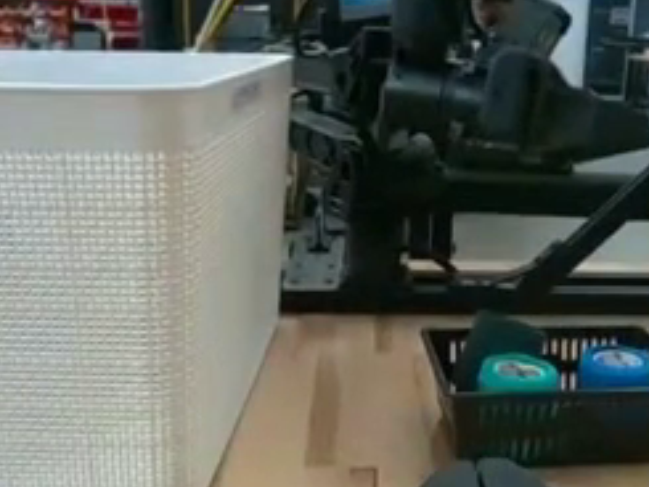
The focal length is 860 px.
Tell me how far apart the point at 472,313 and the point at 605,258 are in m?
0.195

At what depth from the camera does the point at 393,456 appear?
523mm

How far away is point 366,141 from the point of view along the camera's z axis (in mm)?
728

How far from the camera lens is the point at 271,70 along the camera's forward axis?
0.577m

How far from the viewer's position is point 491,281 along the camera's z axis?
2.633ft

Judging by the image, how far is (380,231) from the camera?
76.7 centimetres

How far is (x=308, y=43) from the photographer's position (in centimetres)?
85.7

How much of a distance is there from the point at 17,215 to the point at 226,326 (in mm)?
142

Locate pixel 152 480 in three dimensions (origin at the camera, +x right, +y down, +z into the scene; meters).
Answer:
(-0.087, 0.121, 0.436)

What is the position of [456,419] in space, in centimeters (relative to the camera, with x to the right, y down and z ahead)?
(7.8, 10.3, 49.1)

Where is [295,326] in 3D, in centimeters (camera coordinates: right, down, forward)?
(-2.4, 7.5, 76.2)

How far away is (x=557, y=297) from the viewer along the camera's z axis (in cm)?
78.9

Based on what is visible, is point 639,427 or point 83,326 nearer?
point 83,326

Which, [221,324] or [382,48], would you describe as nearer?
[221,324]

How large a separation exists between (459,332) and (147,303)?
0.260 meters

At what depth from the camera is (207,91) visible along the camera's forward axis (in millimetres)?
401

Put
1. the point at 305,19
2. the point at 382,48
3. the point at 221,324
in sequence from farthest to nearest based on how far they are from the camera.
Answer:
the point at 305,19 > the point at 382,48 > the point at 221,324

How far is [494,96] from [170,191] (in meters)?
0.276

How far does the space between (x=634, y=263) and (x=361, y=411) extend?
16.63 inches

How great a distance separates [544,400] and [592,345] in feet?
0.374

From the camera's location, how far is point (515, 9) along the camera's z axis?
63.4cm

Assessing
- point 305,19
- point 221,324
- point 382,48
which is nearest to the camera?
point 221,324

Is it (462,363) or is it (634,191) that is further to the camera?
(634,191)
